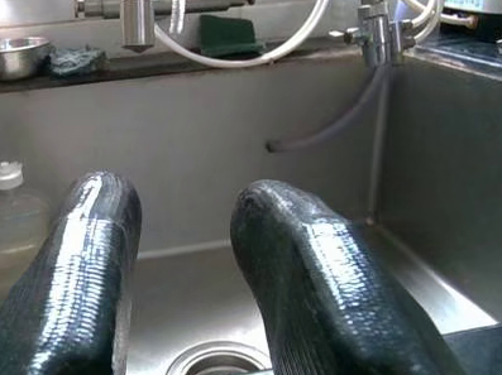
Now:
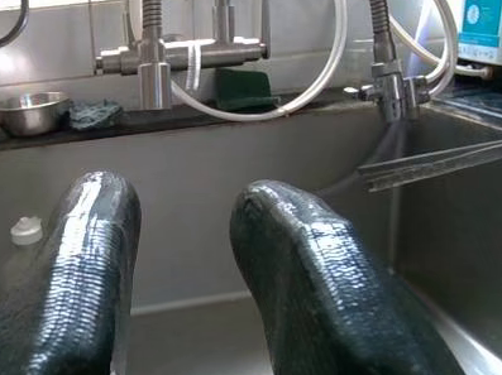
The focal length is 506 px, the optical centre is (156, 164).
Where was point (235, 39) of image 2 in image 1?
out of view
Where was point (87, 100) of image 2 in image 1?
[69, 45]
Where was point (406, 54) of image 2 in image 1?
[393, 1]
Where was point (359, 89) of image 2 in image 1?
[345, 32]
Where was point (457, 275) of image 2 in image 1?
[433, 222]
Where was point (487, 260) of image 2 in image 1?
[463, 206]
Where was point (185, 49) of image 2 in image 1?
out of view
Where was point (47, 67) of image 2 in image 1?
[27, 9]
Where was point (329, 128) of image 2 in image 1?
[313, 76]
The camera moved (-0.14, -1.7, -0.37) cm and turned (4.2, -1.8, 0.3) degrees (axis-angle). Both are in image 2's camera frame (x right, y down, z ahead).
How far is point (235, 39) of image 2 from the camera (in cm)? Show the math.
In image 1: out of view, so can't triangulate
Depth by eye ~ 53.8 cm
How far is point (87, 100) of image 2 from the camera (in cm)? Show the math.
In image 1: (69, 45)
Lens distortion: small
Without the rotation = (69, 45) rotated by (-4.2, 1.8, -0.3) degrees = (86, 84)
Disparity in y = 84 - 100 = -16 px
Pixels from centre = 84 - 164 = -80 px
Depth = (focal length * move down - pixels from centre * move ahead) / disparity = (506 * (-1.7) - (-80) * (-0.37)) / (-16) = (-860.2 - 29.6) / (-16) = -889.8 / (-16) = 55.6 cm
